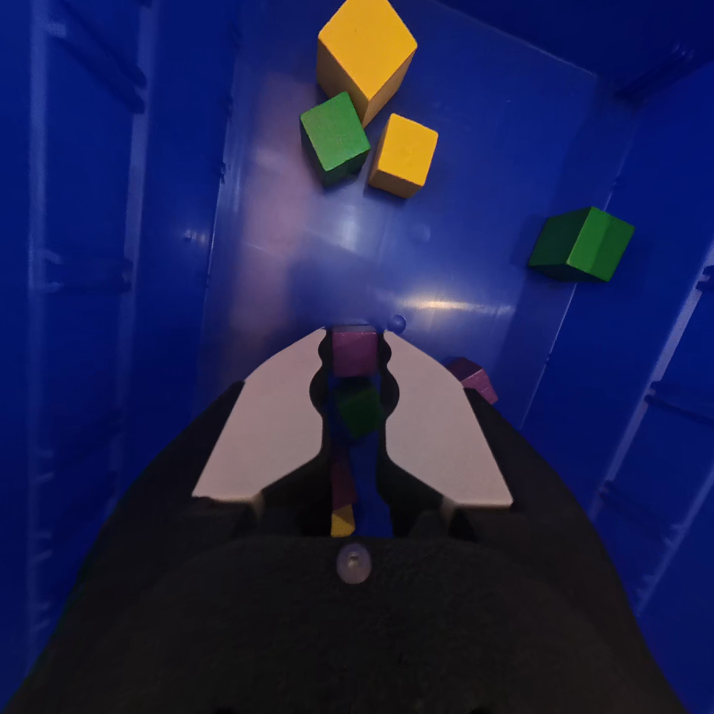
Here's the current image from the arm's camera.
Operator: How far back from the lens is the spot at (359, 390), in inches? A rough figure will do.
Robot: Around 6 inches
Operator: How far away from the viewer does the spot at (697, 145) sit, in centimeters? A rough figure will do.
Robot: Around 12 centimeters
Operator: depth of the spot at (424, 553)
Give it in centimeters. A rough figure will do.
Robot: Around 5 centimeters
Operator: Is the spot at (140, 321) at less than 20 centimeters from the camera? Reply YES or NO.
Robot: YES
